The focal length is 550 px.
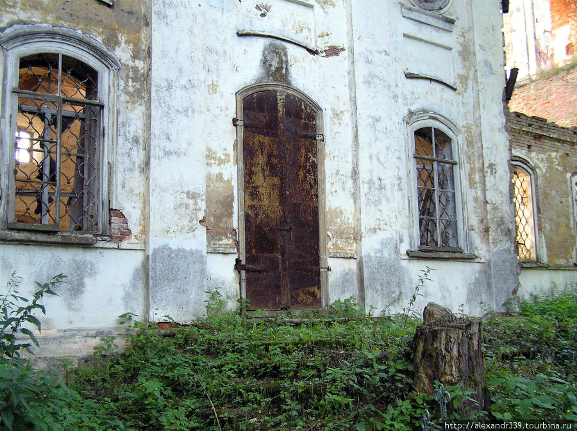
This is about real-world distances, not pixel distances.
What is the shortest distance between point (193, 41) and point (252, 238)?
2.63 m

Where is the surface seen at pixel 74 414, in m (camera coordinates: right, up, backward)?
(-1.59, -1.48, -4.07)

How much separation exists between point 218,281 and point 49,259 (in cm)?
197

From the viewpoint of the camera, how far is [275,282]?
23.8 ft

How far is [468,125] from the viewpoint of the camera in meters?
9.64

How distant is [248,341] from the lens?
564 cm

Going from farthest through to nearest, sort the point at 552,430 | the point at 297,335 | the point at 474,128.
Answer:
1. the point at 474,128
2. the point at 297,335
3. the point at 552,430

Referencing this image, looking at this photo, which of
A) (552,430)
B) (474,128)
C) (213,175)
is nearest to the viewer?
(552,430)

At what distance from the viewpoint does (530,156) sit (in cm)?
1175

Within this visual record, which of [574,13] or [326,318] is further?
[574,13]

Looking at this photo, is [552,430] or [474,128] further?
[474,128]

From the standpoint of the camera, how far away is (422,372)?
4.43 metres

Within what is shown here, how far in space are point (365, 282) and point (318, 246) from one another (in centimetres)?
86

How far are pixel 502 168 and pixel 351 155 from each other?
10.6 feet

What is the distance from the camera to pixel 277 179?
7484 millimetres

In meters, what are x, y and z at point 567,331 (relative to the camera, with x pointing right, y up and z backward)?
(3.98, -1.66, -7.84)

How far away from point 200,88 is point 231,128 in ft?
2.20

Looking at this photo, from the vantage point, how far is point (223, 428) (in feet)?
14.1

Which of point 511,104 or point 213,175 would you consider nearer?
point 213,175

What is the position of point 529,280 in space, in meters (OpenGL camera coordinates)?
(4.80, -1.29, -10.91)

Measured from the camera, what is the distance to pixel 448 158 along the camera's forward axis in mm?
9414

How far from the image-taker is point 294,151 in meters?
7.68

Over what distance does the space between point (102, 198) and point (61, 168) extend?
1620 mm
